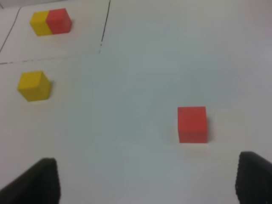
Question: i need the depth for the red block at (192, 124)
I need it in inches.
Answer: 14.3 inches

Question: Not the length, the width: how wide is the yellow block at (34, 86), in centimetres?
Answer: 6.2 centimetres

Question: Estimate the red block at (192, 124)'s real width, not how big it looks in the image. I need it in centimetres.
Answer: 4.1 centimetres

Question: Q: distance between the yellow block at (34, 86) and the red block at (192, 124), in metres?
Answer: 0.281 metres

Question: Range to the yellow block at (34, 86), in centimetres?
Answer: 45.9 centimetres

